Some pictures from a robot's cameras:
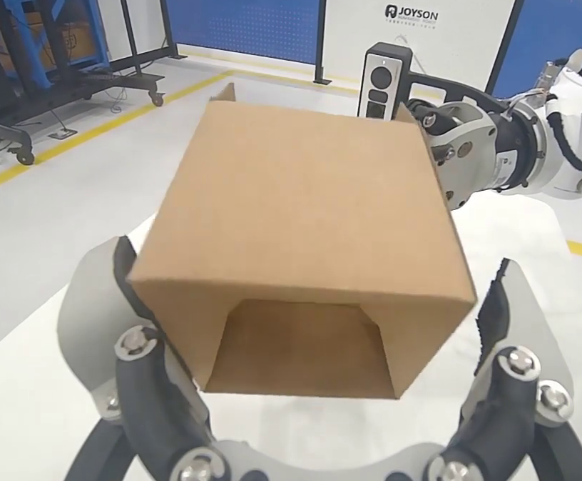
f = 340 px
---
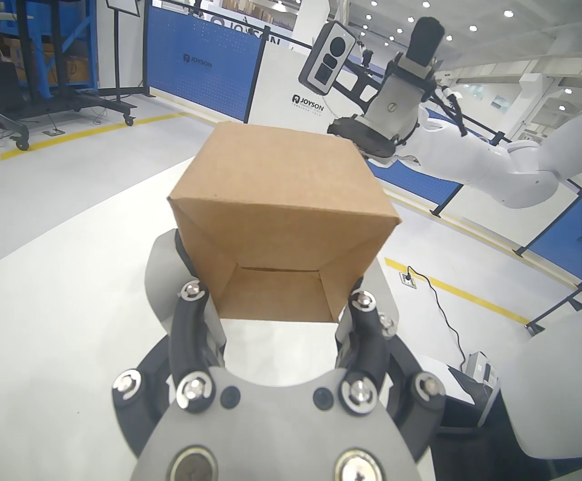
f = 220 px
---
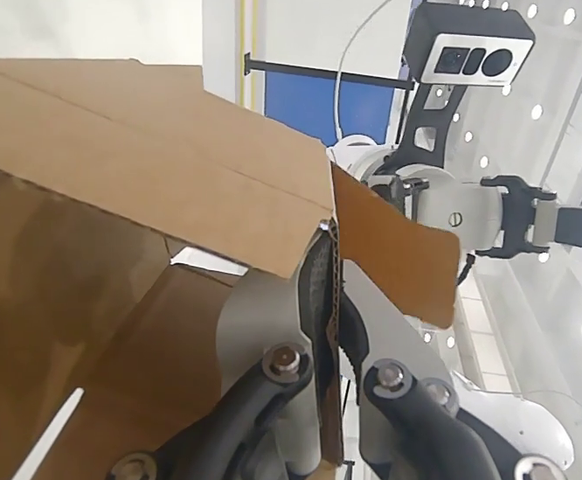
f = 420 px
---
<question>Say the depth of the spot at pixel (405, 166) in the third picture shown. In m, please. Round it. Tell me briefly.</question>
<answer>Roughly 0.3 m from the viewpoint.</answer>
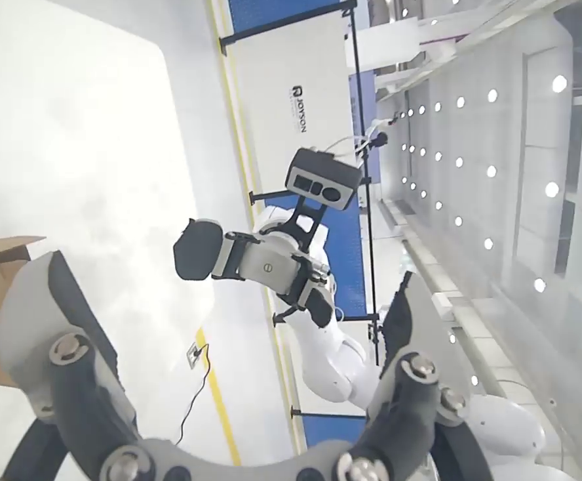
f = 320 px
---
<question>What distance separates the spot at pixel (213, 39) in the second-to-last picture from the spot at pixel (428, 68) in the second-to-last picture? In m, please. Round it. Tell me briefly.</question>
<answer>Looks like 2.4 m.</answer>
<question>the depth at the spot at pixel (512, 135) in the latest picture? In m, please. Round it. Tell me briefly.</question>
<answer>Roughly 5.7 m from the viewpoint.</answer>
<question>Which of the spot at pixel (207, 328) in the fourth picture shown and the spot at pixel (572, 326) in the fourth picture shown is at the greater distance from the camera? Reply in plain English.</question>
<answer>Looks like the spot at pixel (572, 326) in the fourth picture shown.</answer>
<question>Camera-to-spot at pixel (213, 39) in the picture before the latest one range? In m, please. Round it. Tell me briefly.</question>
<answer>Close to 2.4 m.</answer>
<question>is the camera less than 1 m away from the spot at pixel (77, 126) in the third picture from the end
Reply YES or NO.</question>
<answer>NO</answer>
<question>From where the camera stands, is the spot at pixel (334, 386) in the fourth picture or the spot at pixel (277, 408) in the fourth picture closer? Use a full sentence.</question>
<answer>The closer one is the spot at pixel (334, 386) in the fourth picture.</answer>
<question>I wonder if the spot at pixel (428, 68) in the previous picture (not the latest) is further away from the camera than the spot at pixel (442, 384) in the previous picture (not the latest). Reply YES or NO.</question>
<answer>YES</answer>
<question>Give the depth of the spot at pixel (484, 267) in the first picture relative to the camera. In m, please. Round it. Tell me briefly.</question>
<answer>0.4 m, roughly.</answer>
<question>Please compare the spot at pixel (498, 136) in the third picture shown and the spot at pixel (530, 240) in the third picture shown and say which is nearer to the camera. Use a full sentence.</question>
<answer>It's the spot at pixel (530, 240) in the third picture shown.</answer>
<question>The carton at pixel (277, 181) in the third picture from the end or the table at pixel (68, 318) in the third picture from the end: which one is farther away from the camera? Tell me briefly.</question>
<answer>Probably the table.</answer>
